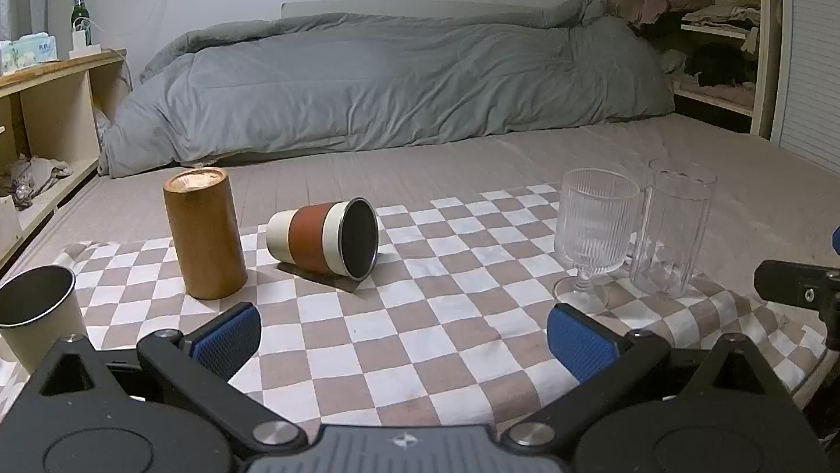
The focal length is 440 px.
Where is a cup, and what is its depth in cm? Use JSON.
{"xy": [325, 238], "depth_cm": 40.8}
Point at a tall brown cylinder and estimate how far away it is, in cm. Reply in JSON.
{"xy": [199, 201], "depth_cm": 37.0}
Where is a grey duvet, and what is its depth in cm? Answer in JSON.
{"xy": [319, 83], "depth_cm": 110.8}
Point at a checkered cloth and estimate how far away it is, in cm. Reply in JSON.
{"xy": [438, 338], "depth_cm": 35.5}
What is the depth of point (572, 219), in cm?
35.5
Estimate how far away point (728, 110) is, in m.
1.23
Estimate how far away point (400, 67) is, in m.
1.20
